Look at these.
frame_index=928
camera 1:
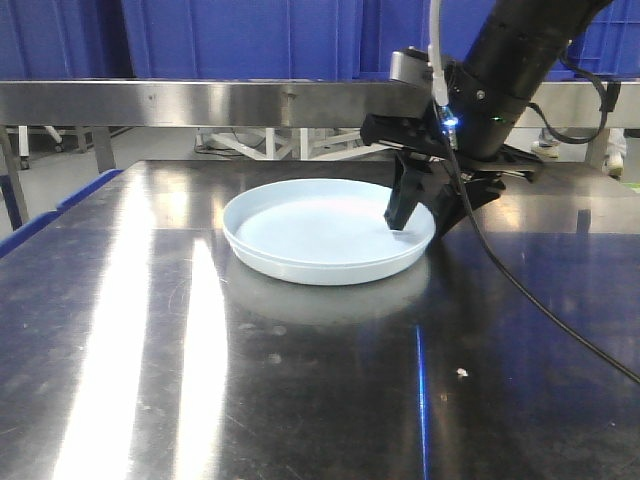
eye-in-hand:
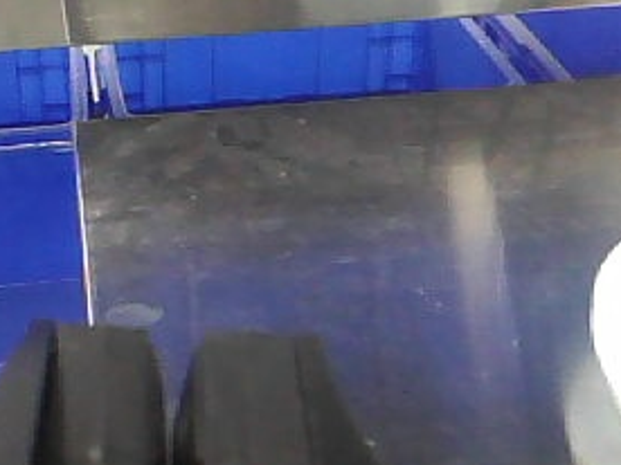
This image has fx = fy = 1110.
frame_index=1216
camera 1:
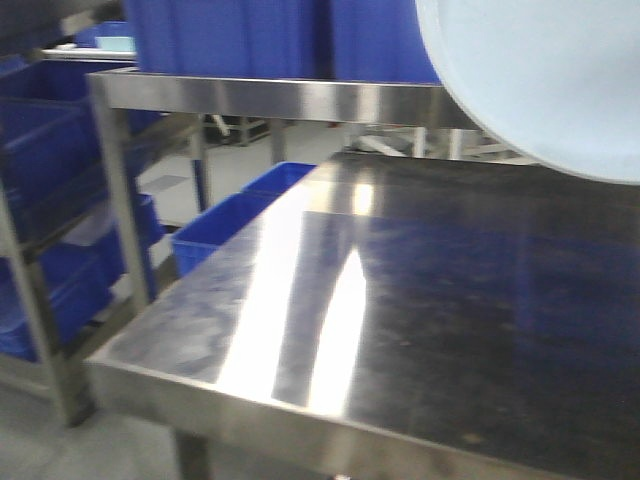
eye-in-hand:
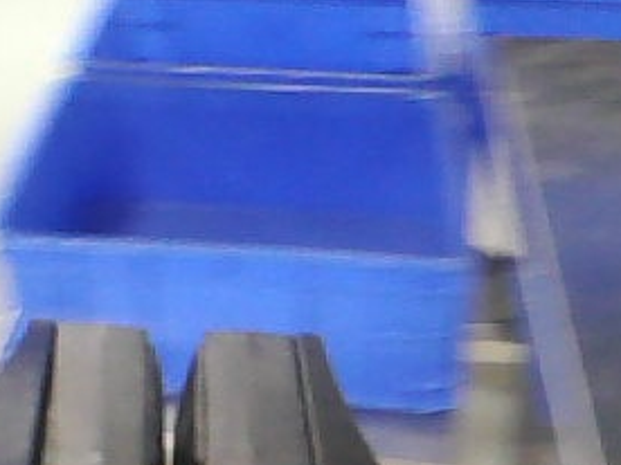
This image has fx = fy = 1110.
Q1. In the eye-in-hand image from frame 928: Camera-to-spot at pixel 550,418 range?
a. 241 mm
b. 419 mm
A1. b. 419 mm

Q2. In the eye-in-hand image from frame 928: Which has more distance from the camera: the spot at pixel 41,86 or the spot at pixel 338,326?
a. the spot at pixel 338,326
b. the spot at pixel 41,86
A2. b. the spot at pixel 41,86

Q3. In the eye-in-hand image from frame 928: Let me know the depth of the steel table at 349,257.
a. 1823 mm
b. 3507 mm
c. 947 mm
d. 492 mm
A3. d. 492 mm

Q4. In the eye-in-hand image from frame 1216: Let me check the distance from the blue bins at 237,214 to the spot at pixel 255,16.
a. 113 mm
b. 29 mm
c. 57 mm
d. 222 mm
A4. d. 222 mm

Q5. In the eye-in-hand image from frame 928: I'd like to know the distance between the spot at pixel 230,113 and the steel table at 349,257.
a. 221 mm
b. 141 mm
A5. b. 141 mm

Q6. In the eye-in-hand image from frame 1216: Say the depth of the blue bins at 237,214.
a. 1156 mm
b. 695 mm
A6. a. 1156 mm

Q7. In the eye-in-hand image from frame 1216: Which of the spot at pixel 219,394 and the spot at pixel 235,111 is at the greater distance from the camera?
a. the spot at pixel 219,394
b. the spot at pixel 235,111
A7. b. the spot at pixel 235,111

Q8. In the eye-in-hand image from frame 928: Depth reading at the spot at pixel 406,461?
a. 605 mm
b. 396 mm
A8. b. 396 mm

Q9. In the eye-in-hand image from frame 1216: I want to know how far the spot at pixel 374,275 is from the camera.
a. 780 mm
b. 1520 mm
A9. a. 780 mm

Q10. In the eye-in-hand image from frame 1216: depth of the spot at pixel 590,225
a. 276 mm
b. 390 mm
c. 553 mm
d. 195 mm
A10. c. 553 mm

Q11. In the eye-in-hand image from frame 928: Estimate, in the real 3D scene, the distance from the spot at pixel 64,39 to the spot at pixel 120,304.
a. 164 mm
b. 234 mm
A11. a. 164 mm

